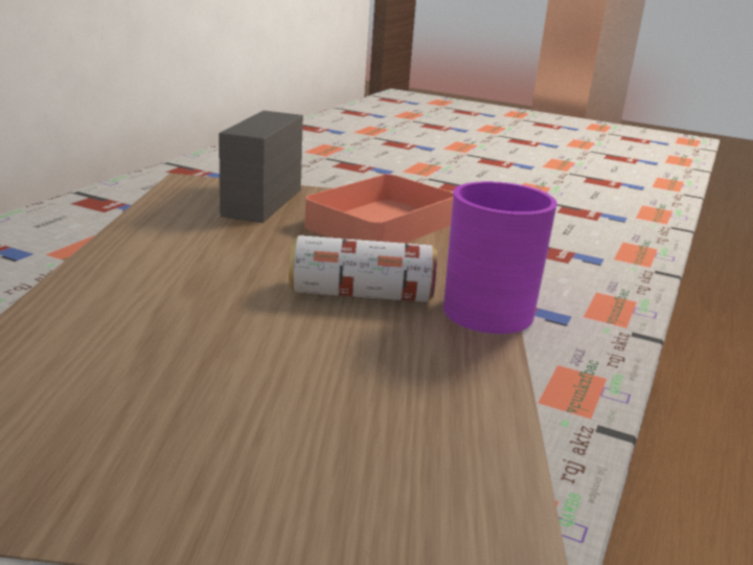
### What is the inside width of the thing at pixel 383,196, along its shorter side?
0.110 m.

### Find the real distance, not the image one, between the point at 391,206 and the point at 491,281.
0.336 m.

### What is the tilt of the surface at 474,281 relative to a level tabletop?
88°.

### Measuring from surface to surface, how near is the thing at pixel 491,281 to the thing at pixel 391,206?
0.120 m.

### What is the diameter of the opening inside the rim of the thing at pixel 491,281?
0.080 m.

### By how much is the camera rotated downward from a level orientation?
24°.

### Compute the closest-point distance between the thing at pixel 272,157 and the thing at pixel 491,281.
0.262 m.

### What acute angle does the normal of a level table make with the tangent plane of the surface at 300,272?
7°.

